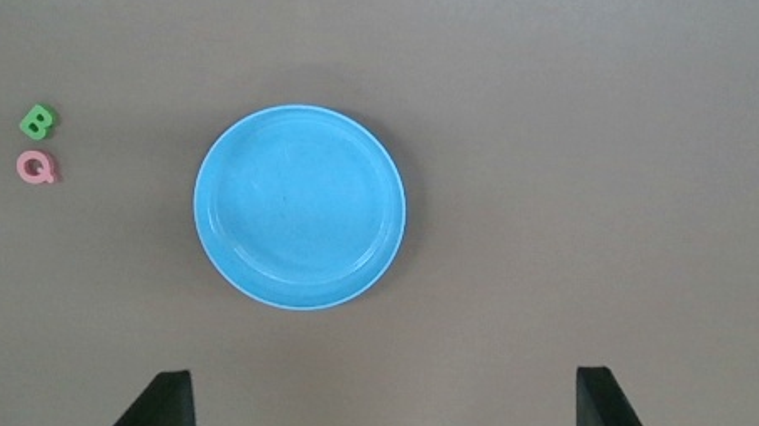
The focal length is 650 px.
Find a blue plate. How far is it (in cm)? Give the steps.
Position in the image: (299, 207)
Endpoints: (193, 207), (406, 207)
Span in pixels = 406 − 193 = 213 px
Actual span ≈ 19.9 cm
Depth = focal length × actual span / span in pixels = 650 × 19.9 / 213 = 60.7 cm
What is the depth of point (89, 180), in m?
0.63
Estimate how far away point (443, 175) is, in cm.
62.3
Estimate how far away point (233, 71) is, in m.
0.61
